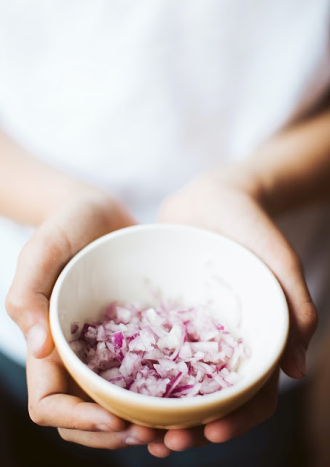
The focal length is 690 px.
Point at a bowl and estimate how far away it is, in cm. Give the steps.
Location: (185, 283)
Edges: (54, 287), (285, 331)
Size in pixels = √((285 − 54)² + (331 − 287)²) = 235 px
Physical size ≈ 13.0 cm
Depth = focal length × physical size / size in pixels = 690 × 13.0 / 235 = 38.2 cm
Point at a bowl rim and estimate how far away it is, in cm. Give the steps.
Location: (150, 398)
Edges: (49, 313), (281, 350)
Size in pixels = √((281 − 49)² + (350 − 313)²) = 235 px
Physical size ≈ 10.7 cm
Depth = focal length × physical size / size in pixels = 690 × 10.7 / 235 = 31.4 cm
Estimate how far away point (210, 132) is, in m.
0.476
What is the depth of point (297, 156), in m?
0.485
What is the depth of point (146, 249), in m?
0.397
